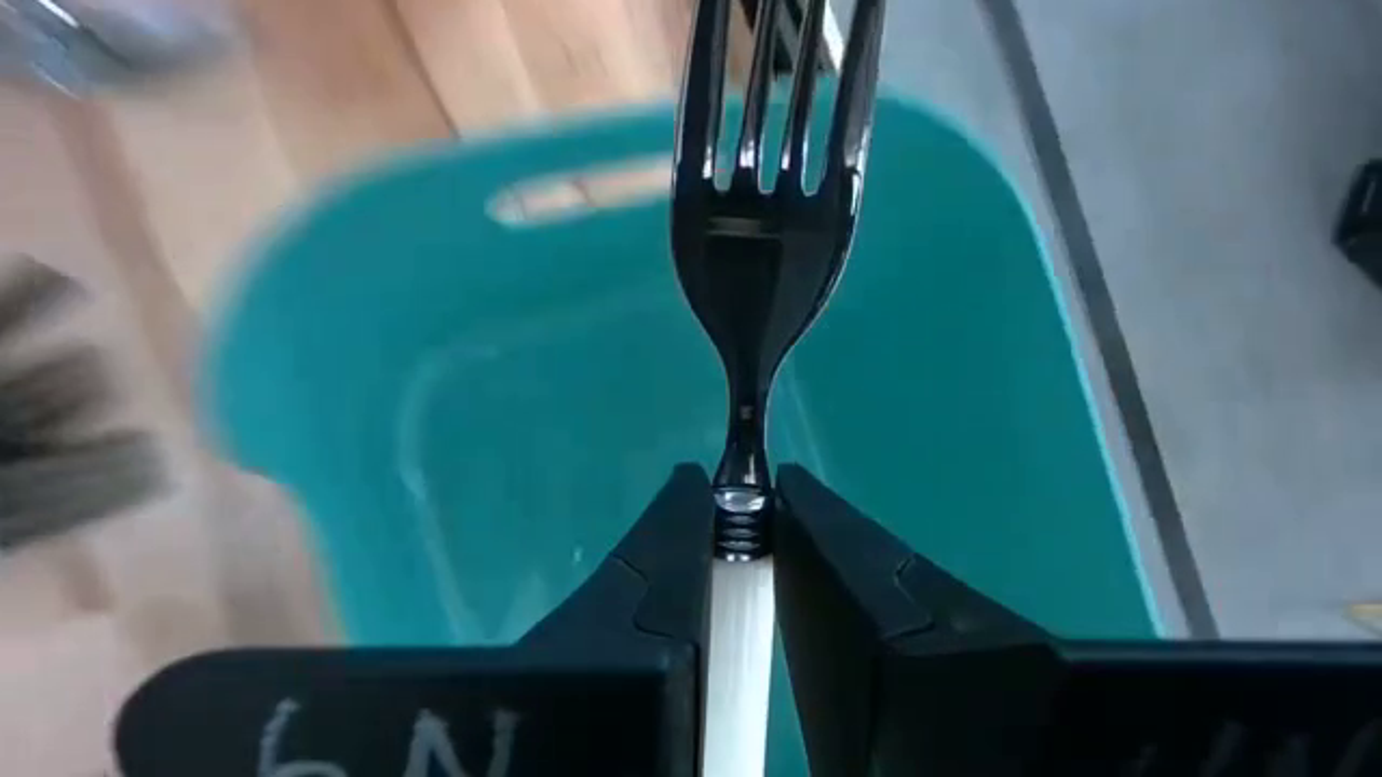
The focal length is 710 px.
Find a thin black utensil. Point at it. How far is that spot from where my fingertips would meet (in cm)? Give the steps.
Where the fingertips would meet: pixel (755, 503), depth ≈ 10.9 cm
Thin black utensil: pixel (761, 240), depth ≈ 9.6 cm
Ahead = object depth − fingertip depth = 9.6 − 10.9 = -1.3 cm
Right of the fingertips ≈ 0.0 cm
Down from the fingertips ≈ -3.8 cm
Straight-line distance = √(ahead² + right² + down²) = √((-1.3)² + 0.0² + (-3.8)²) = 4.0 cm
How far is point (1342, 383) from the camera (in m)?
1.691
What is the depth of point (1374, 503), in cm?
169.2
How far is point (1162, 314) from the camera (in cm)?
152.3
